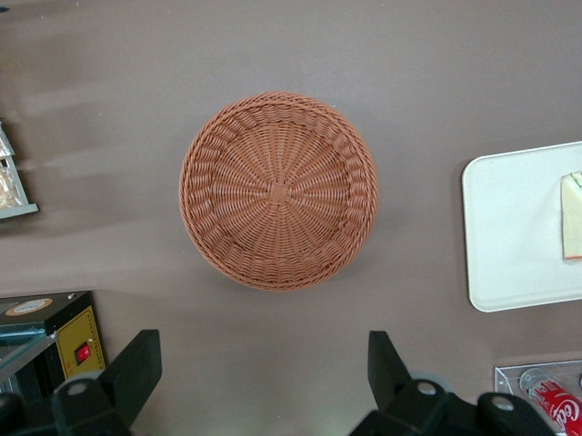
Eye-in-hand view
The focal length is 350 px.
Prompt: After a quarter turn to the right, which edge would the cream rectangular tray at (518, 268) be closer to, the bottom or top?
Response: Bottom.

Prompt: Sweeping sideways from the photo's centre, which direction gets you to the edge without ever passing the cream rectangular tray at (518, 268), left or right?
Response: Left.

